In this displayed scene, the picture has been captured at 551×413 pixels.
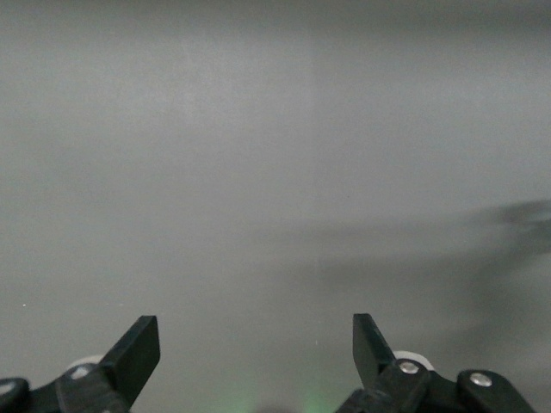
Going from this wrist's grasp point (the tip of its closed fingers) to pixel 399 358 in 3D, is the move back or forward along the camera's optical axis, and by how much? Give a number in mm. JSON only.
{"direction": "back", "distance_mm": 52}

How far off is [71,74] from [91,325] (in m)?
0.473

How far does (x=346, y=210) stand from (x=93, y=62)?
0.511 m

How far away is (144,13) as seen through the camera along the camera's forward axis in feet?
1.801

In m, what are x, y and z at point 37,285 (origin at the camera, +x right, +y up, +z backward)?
(-0.467, -0.146, -0.642)

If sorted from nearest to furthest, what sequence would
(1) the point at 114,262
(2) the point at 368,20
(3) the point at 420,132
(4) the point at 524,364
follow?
1. (2) the point at 368,20
2. (3) the point at 420,132
3. (1) the point at 114,262
4. (4) the point at 524,364

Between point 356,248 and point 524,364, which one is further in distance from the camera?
point 524,364

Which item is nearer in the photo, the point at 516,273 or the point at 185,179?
the point at 185,179

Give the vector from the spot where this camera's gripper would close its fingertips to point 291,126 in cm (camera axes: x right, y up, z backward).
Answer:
(3.4, 20.9, -42.3)

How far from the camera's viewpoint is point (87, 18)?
0.550 metres

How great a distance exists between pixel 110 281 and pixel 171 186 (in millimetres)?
227

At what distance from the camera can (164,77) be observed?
569 millimetres

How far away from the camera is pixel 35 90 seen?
1.874 feet

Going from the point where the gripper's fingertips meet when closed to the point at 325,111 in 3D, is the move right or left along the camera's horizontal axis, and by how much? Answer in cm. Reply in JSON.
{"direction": "right", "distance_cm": 9.2}

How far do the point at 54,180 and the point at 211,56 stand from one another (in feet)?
1.184

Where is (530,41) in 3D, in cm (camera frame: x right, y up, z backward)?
(42.7, 28.5, -56.1)

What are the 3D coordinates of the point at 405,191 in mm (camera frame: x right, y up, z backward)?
(233, 34, -611)

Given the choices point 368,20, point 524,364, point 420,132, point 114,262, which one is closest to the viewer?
point 368,20

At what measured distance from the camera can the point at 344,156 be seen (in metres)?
0.598

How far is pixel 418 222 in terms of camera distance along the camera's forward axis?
623 millimetres

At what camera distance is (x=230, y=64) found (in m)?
0.566

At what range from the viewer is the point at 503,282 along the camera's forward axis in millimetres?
648

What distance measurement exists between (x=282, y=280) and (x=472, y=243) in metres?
0.368

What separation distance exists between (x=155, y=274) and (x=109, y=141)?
259 millimetres

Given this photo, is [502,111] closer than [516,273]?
Yes

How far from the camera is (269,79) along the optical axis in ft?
1.875

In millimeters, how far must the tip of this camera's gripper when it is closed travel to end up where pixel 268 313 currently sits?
513
